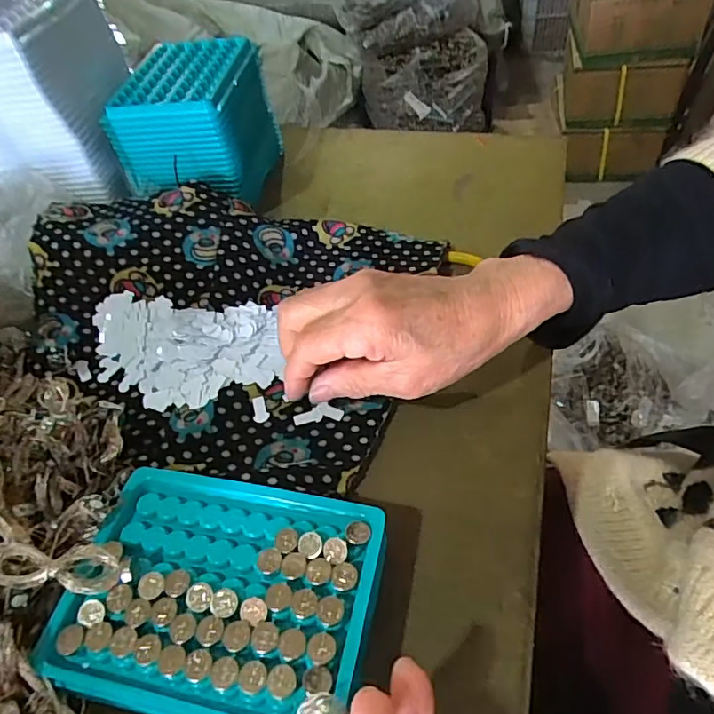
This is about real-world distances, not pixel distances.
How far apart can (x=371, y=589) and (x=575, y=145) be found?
1.718m

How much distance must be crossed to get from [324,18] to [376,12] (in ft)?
1.451

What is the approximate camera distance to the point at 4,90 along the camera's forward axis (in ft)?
1.286

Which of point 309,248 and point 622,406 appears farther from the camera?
point 622,406

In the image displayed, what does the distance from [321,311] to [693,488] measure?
24.1 cm

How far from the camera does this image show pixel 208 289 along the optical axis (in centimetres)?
38.2

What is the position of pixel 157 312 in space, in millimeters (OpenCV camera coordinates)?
(-140, -31, 379)

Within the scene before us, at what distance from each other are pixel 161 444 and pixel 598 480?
29.0 centimetres

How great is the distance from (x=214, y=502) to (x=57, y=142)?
12.90 inches

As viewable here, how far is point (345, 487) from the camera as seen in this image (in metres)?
0.291

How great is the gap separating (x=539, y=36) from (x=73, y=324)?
8.417ft

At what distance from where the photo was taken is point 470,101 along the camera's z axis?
1497 millimetres

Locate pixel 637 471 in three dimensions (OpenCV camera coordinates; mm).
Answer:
(194, 79, 374)

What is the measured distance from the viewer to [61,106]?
406mm

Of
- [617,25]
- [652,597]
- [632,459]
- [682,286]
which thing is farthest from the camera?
[617,25]

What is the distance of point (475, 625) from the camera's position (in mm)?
246

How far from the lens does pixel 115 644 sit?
0.222 m

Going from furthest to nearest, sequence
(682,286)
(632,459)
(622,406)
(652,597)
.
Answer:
1. (622,406)
2. (632,459)
3. (682,286)
4. (652,597)

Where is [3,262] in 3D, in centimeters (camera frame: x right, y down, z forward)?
(-25.4, -6.8, 38.9)

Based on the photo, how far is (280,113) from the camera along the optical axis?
1461 mm

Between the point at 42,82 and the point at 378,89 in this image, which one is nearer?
the point at 42,82

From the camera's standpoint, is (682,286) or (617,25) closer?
(682,286)

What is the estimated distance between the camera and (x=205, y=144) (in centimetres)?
41.4
